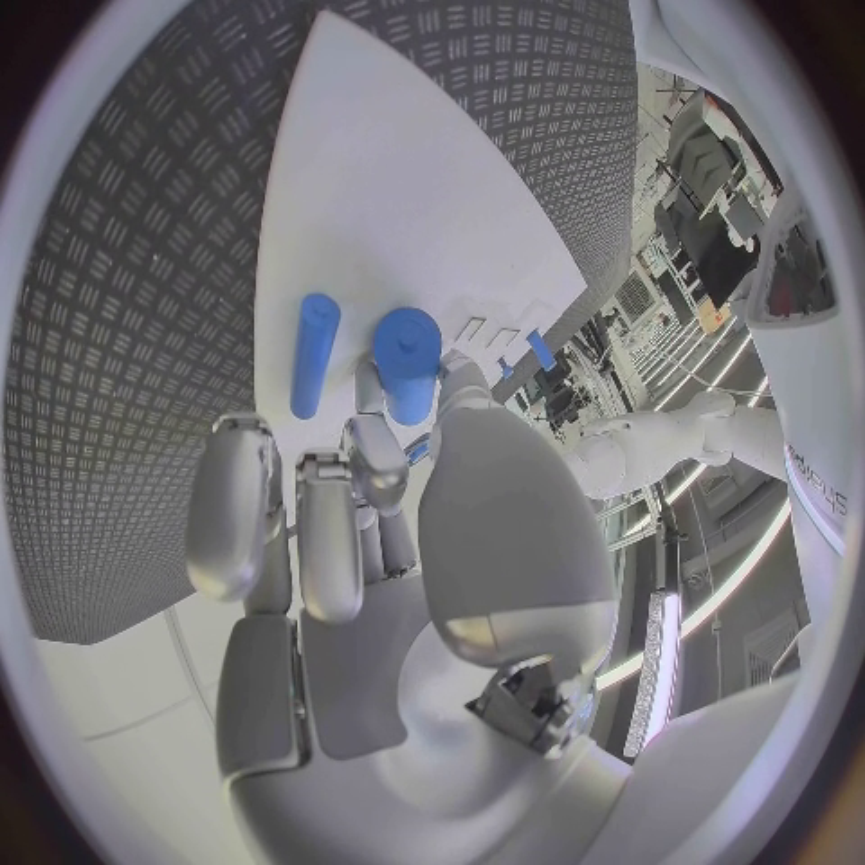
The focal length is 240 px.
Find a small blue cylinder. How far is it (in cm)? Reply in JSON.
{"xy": [319, 314], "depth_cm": 7.9}
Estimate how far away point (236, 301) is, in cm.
6.7
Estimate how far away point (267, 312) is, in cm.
7.7
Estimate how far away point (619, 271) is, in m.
0.34
